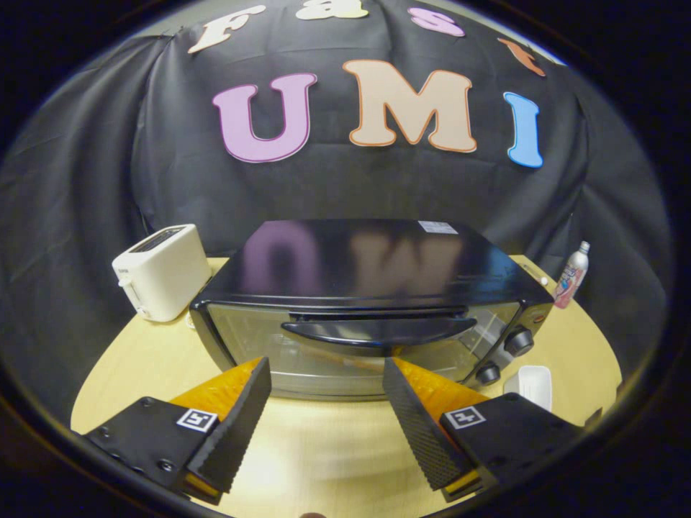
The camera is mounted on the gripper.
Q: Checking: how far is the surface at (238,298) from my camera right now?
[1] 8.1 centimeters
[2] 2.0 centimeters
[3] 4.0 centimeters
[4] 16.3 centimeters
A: [4]
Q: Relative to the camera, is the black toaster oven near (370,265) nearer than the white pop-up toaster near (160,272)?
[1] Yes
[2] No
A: [1]
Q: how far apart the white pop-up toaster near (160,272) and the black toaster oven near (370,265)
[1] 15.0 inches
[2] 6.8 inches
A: [1]
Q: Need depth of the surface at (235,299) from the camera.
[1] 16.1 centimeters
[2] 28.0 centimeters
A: [1]
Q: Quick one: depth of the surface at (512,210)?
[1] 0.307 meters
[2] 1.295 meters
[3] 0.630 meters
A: [3]
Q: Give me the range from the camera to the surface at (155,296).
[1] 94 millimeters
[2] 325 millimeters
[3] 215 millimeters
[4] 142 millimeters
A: [2]
